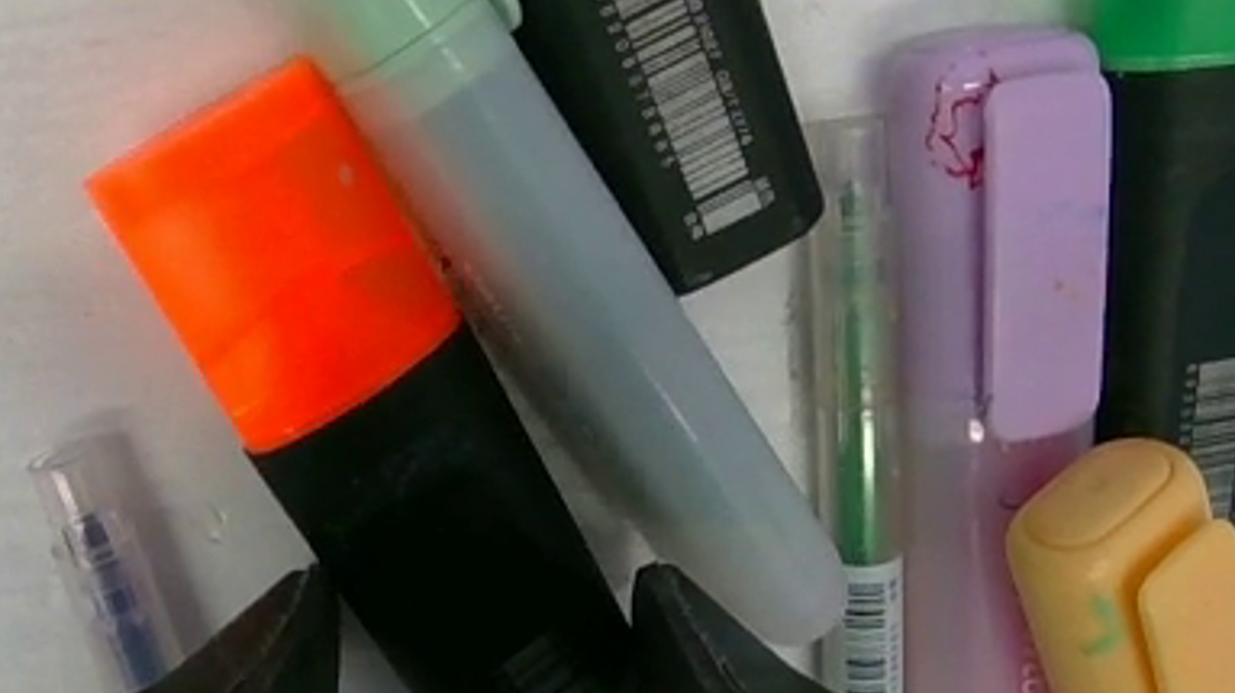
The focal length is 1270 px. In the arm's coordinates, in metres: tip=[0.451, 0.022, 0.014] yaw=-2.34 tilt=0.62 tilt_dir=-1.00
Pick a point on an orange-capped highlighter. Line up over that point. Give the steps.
Orange-capped highlighter: at (1133, 588)
Going straight down, the gripper lands at: (478, 536)
Gap right in the picture ≈ 0.067 m
Gap up in the picture ≈ 0.000 m
Picture right, in the arm's axes = (cos(yaw), sin(yaw)) = (cos(-2.34), sin(-2.34)) = (-0.696, -0.718)
Picture up, in the arm's axes = (-sin(yaw), cos(yaw)) = (0.718, -0.696)
Move = gap right × picture right + gap up × picture up = 0.067 × (-0.696, -0.718) + 0.000 × (0.718, -0.696) = (-0.047, -0.048) m
Goal = tip + move = (0.451, 0.022) + (-0.047, -0.048) = (0.404, -0.026) m
Length of the move = √((-0.047)² + (-0.048)²) = 0.067 m
Lined up before moving (within 0.02 m)? 0.067 ≥ 0.02, so no
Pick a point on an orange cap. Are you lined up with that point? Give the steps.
Orange cap: at (259, 220)
Going straight down, the gripper lands at: (478, 536)
Gap right in the picture ≈ -0.023 m
Gap up in the picture ≈ 0.040 m
Picture right, in the arm's axes = (cos(yaw), sin(yaw)) = (cos(-2.34), sin(-2.34)) = (-0.696, -0.718)
Picture up, in the arm's axes = (-sin(yaw), cos(yaw)) = (0.718, -0.696)
Move = gap right × picture right + gap up × picture up = -0.023 × (-0.696, -0.718) + 0.040 × (0.718, -0.696) = (0.045, -0.011) m
Goal = tip + move = (0.451, 0.022) + (0.045, -0.011) = (0.496, 0.011) m
Length of the move = √(0.045² + (-0.011)²) = 0.046 m
Lined up (within 0.02 m)? 0.046 ≥ 0.02, so no
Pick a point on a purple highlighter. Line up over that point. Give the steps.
Purple highlighter: at (997, 114)
Going straight down, the gripper lands at: (478, 536)
Gap right in the picture ≈ 0.055 m
Gap up in the picture ≈ 0.049 m
Picture right, in the arm's axes = (cos(yaw), sin(yaw)) = (cos(-2.34), sin(-2.34)) = (-0.696, -0.718)
Picture up, in the arm's axes = (-sin(yaw), cos(yaw)) = (0.718, -0.696)
Move = gap right × picture right + gap up × picture up = 0.055 × (-0.696, -0.718) + 0.049 × (0.718, -0.696) = (-0.003, -0.074) m
Goal = tip + move = (0.451, 0.022) + (-0.003, -0.074) = (0.448, -0.052) m
Length of the move = √((-0.003)² + (-0.074)²) = 0.074 m
Lined up before moving (within 0.02 m)? 0.074 ≥ 0.02, so no
